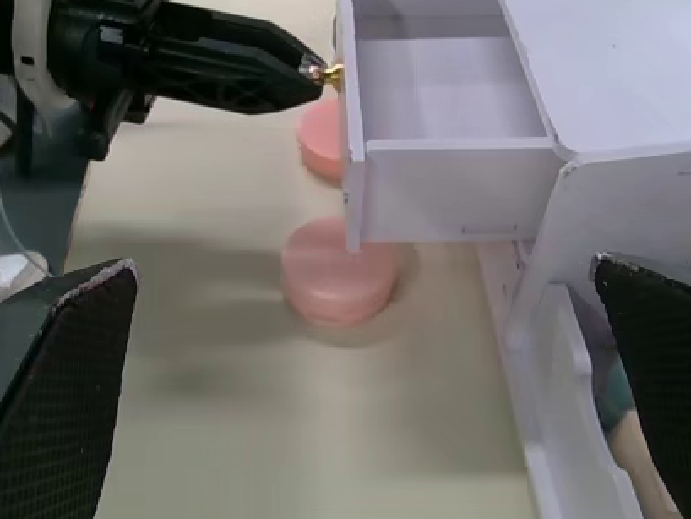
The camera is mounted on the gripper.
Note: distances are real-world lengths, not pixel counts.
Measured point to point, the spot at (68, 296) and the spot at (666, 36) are 0.238 meters apart.
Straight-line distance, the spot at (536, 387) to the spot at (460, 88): 0.130 meters.
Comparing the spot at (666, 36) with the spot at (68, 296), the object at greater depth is the spot at (666, 36).
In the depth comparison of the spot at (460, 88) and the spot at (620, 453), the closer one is the spot at (620, 453).
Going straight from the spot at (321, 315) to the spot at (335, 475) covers 0.070 meters.
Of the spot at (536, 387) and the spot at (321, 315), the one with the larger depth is the spot at (321, 315).
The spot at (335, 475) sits 0.261 meters from the camera.
